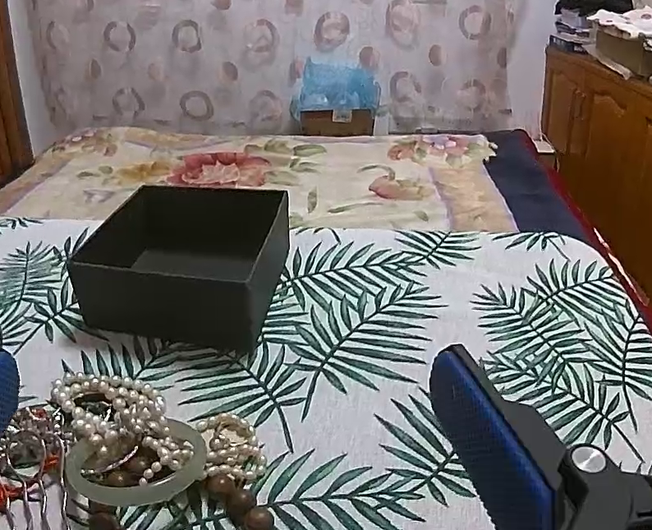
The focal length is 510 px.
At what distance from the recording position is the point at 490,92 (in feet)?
6.890

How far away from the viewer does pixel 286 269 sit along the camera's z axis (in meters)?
0.404

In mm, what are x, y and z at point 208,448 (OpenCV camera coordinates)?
(-58, 98, 250)

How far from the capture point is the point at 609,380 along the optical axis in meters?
0.293

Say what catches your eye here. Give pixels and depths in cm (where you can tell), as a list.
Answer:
- leaf-print cloth [393, 315]: 35.7 cm
- open black square box [180, 274]

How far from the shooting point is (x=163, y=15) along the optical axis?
192.6cm

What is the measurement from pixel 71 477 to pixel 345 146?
4.310ft

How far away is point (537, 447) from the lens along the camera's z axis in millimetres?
80

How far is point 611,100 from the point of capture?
1.562 metres

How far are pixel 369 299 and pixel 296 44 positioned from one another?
1.937 meters

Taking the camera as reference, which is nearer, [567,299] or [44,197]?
[567,299]

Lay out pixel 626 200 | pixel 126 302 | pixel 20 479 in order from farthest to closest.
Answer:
1. pixel 626 200
2. pixel 126 302
3. pixel 20 479

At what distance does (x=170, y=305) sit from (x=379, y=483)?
0.548ft

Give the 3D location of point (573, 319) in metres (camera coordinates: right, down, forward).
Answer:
(0.187, 0.044, 0.346)

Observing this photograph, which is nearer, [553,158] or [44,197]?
[44,197]

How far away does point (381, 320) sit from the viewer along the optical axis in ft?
1.153

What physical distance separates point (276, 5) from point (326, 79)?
0.388m

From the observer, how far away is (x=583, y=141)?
5.918 ft
